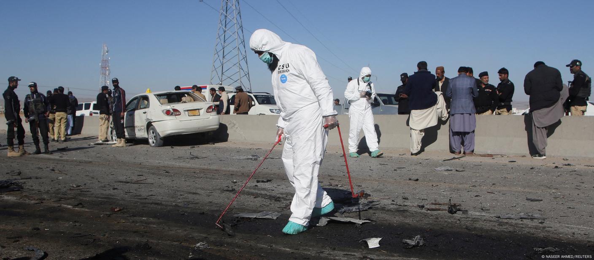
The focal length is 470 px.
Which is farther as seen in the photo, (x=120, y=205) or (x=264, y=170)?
(x=264, y=170)

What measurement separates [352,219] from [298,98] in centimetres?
134

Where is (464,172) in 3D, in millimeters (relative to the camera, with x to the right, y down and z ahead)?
(2886, 731, 8164)

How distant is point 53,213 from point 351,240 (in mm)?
3377

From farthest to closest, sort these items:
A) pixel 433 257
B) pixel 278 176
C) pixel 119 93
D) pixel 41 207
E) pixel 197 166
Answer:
pixel 119 93, pixel 197 166, pixel 278 176, pixel 41 207, pixel 433 257

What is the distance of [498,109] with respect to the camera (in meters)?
11.8

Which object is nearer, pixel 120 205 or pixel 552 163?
pixel 120 205

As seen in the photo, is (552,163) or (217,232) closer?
(217,232)

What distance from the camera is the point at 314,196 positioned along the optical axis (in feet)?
14.6

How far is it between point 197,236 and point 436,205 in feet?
9.28

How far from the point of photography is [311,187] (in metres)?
4.41

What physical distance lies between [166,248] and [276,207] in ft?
5.88

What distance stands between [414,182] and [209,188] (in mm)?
3127

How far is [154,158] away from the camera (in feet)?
36.9

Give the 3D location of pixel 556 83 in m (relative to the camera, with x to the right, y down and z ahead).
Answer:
(5.14, -0.92, 9.38)

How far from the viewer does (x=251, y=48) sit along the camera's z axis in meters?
4.68

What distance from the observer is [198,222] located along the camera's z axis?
4863 mm

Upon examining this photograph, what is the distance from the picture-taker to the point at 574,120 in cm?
958

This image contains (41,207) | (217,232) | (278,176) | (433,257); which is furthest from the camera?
(278,176)

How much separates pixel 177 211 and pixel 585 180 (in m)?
5.92

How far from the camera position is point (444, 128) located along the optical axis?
1114 cm

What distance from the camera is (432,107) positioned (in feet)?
34.6

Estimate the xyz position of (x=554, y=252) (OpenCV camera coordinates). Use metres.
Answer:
(2.02, 0.97, 3.73)
